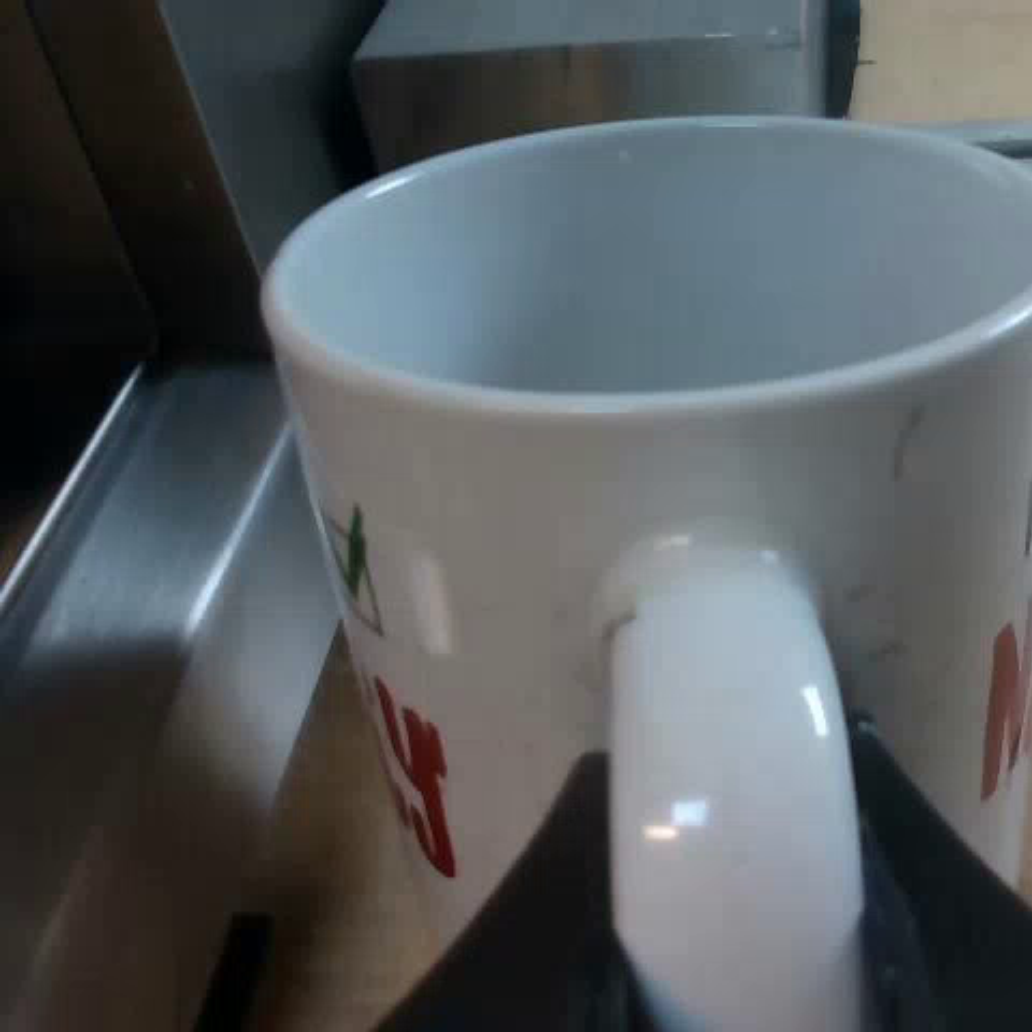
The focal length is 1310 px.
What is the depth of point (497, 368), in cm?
16.9
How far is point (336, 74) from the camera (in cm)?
22.5
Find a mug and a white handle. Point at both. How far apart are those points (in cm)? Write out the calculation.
Mug: pixel (680, 407), depth ~ 10.5 cm
White handle: pixel (738, 891), depth ~ 8.5 cm
Offset in the image plane ~ 3.4 cm
Depth offset = 10.5 - 8.5 = 2.0 cm
Total distance = sqrt(offset in the image plane**2 + depth offset**2) = sqrt(3.4**2 + 2.0**2) = 3.9 cm
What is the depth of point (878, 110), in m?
0.380
